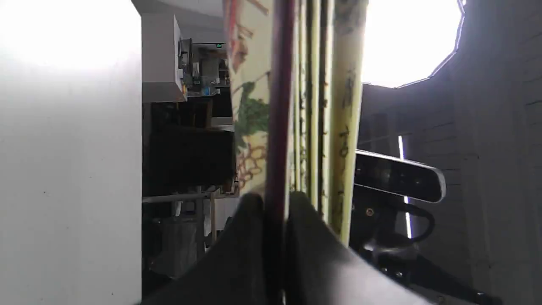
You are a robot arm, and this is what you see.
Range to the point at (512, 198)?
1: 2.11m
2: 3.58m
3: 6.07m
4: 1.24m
2
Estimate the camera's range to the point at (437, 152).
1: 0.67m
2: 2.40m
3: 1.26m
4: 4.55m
4
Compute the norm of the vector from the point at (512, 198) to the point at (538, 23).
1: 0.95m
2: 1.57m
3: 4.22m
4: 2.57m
2
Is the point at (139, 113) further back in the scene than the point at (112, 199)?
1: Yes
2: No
1
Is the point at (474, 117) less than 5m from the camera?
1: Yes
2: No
1
